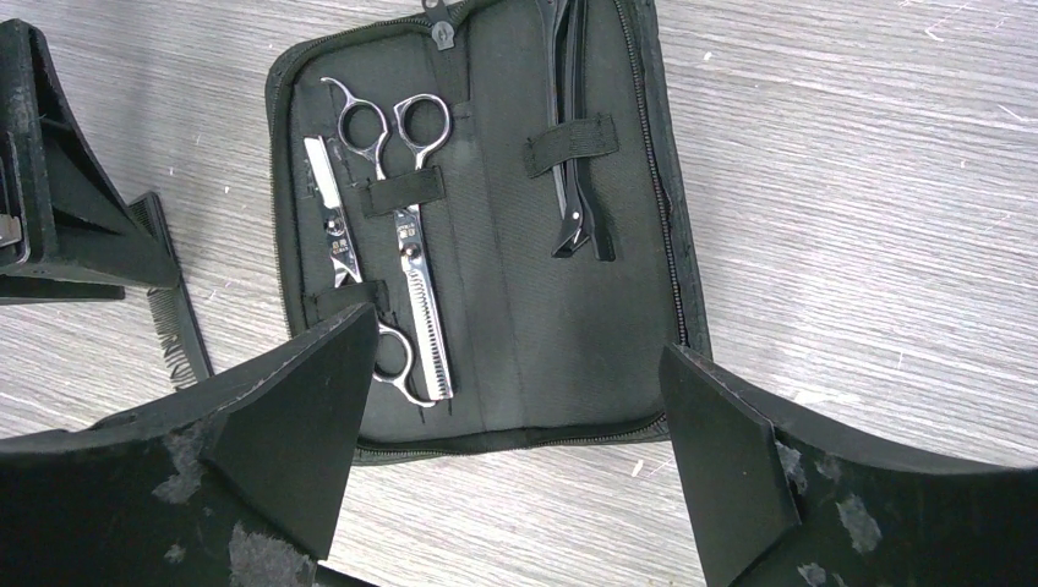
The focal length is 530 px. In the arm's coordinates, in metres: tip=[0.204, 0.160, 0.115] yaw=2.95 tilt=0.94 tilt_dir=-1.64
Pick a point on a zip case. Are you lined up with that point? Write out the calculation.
Zip case: at (509, 245)
Where the gripper would land, going straight down: (548, 342)
Offset right in the picture ≈ -0.018 m
Offset up in the picture ≈ 0.045 m
Picture right, in the arm's axes = (cos(yaw), sin(yaw)) = (cos(2.95), sin(2.95)) = (-0.982, 0.190)
Picture up, in the arm's axes = (-sin(yaw), cos(yaw)) = (-0.190, -0.982)
Move = offset right × picture right + offset up × picture up = -0.018 × (-0.982, 0.190) + 0.045 × (-0.190, -0.982) = (0.009, -0.048) m
New position = tip + move = (0.204, 0.160) + (0.009, -0.048) = (0.213, 0.112) m
Distance to move = √(0.009² + (-0.048)²) = 0.049 m
Lined up (within 0.02 m)? 0.049 ≥ 0.02, so no
